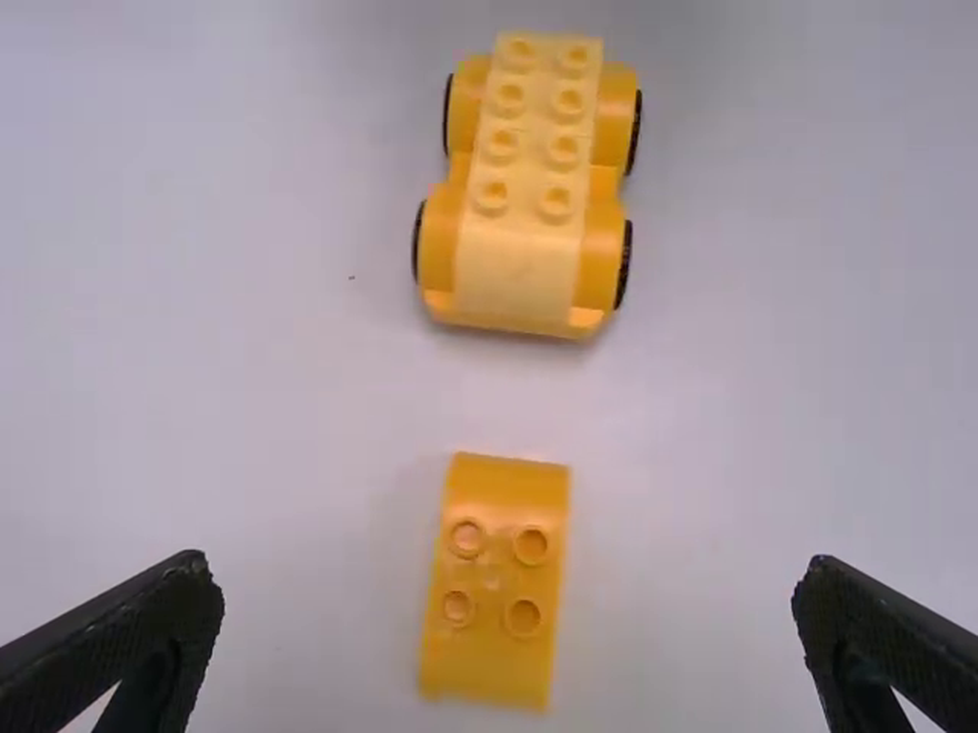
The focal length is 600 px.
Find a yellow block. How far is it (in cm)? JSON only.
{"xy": [494, 599], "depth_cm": 14.1}
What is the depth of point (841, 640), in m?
0.083
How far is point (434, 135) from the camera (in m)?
0.209
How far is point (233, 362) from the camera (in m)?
0.184
